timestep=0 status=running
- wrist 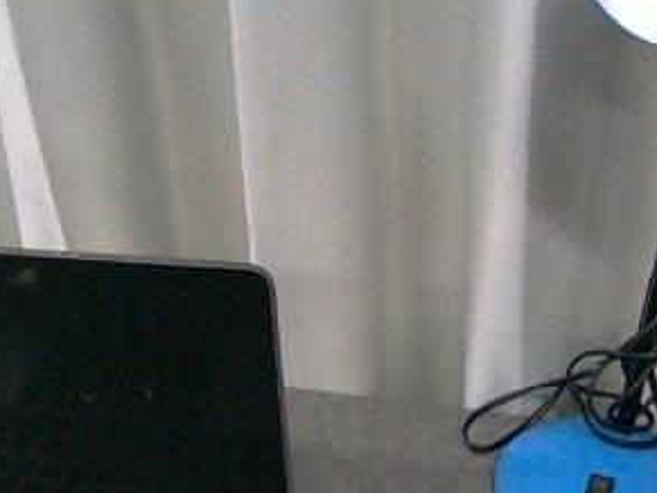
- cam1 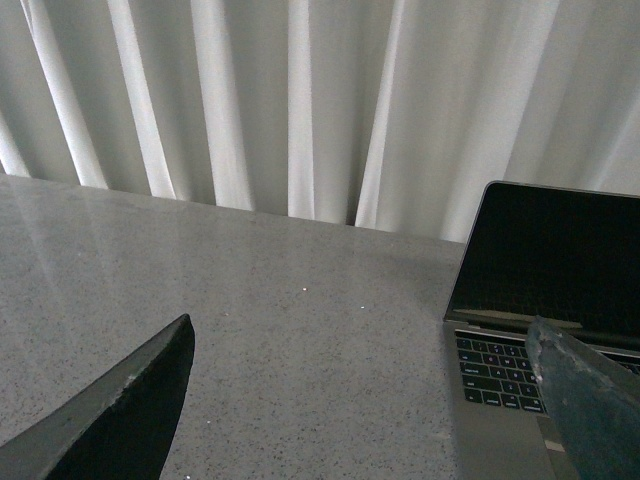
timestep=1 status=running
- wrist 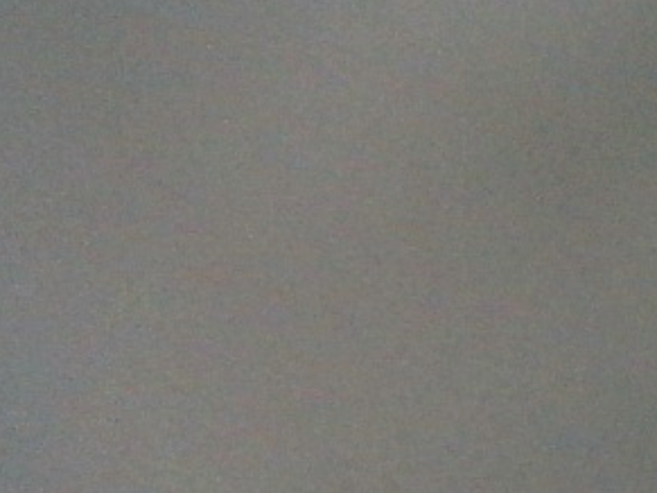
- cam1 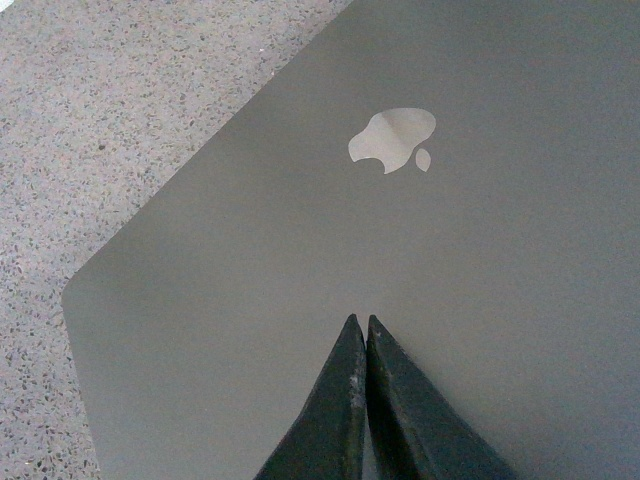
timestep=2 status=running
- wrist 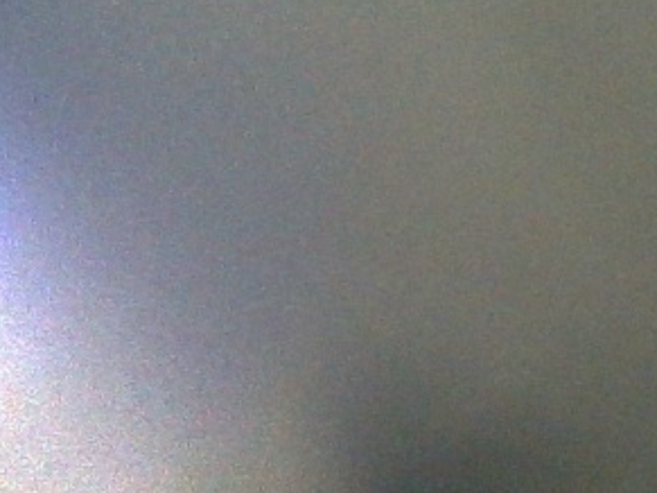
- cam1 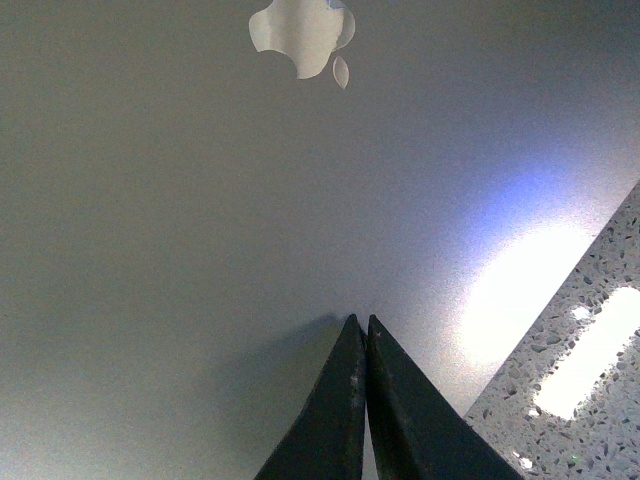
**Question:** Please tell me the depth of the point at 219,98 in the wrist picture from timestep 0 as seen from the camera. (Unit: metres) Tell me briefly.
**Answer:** Roughly 0.624m.

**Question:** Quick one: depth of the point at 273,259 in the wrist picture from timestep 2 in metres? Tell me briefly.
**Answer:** Around 0.113m.

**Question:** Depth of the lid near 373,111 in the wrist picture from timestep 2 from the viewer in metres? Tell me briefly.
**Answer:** 0.120m.

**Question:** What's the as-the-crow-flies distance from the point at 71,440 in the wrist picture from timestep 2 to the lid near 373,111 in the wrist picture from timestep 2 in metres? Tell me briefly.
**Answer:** Straight line: 0.057m.

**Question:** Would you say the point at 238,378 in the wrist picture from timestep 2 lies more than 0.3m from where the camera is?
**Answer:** nope

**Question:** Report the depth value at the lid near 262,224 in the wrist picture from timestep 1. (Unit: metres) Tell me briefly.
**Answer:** Around 0.117m.

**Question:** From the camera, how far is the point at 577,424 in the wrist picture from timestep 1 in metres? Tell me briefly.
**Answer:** Depth: 0.122m.

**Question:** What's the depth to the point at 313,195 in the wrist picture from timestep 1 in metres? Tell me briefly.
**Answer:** 0.122m from the camera.

